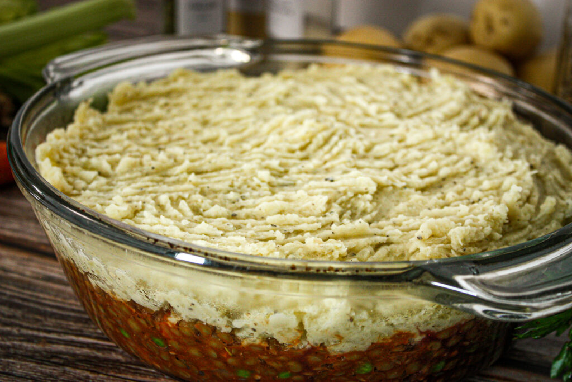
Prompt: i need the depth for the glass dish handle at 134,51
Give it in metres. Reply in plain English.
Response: In this image, the depth of the glass dish handle at 134,51 is roughly 0.532 metres.

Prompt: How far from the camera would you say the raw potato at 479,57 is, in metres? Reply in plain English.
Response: From the lens, the raw potato at 479,57 is about 0.631 metres away.

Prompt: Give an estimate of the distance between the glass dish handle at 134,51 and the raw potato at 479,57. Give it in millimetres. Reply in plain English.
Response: The distance of the glass dish handle at 134,51 from the raw potato at 479,57 is about 244 millimetres.

